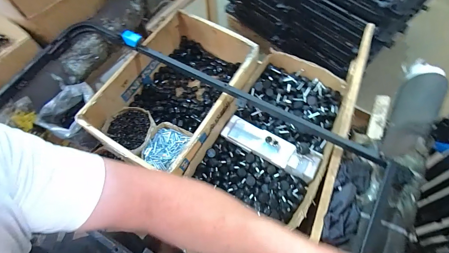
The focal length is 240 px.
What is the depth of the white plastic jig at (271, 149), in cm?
75.8
